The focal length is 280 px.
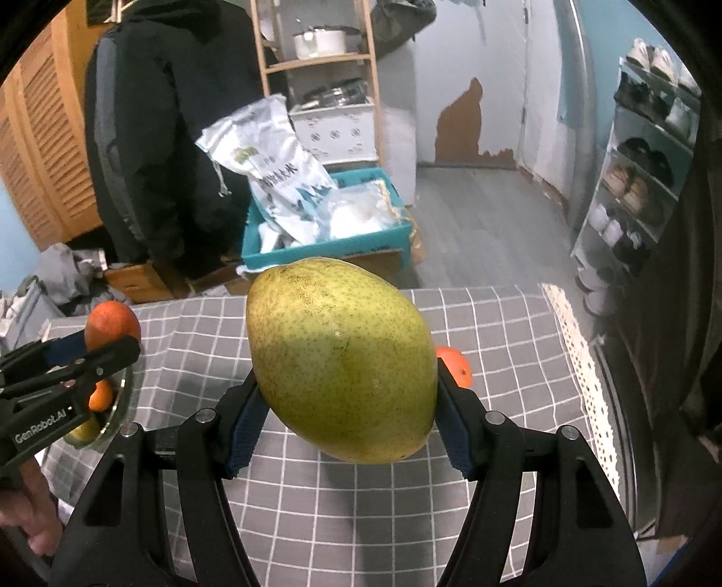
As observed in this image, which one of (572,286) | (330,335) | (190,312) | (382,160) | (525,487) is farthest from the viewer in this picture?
(572,286)

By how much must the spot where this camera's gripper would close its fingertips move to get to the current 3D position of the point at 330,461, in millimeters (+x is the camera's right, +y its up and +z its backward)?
(-22, -151, -139)

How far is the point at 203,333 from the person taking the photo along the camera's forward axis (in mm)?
376

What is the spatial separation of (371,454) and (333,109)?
732 millimetres

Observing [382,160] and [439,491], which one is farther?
[382,160]

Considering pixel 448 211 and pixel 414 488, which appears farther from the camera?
pixel 448 211

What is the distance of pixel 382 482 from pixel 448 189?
1391mm

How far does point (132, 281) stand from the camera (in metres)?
0.839

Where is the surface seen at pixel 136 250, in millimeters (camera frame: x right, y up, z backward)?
(-618, 122, -625)

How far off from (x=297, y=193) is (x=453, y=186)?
42.99 inches

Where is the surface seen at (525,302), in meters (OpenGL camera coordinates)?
(0.247, -0.014, -0.335)

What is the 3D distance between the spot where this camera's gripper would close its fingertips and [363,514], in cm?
21.2

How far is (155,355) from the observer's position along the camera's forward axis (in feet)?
1.193

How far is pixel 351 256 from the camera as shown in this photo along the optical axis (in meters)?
0.559

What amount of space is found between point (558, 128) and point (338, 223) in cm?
147.3

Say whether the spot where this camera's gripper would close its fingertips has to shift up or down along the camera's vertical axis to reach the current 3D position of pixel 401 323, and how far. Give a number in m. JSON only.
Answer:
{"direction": "up", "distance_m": 0.027}

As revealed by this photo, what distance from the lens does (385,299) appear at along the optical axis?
0.093 metres

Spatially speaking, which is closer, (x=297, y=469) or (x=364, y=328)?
(x=364, y=328)

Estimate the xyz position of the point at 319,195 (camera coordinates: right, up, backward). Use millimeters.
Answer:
(-69, 221, -608)

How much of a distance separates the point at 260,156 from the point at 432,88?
1216mm

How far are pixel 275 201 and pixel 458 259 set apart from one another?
69.8cm

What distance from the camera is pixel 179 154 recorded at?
1.646ft

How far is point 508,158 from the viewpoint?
1438 millimetres

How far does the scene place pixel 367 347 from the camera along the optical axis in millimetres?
82

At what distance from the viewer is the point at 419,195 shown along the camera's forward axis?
1.298m

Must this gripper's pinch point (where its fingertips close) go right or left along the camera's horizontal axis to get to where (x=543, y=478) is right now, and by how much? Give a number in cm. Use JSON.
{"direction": "right", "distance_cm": 5.8}

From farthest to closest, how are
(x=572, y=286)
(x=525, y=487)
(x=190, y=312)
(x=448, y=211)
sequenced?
(x=448, y=211) → (x=572, y=286) → (x=190, y=312) → (x=525, y=487)
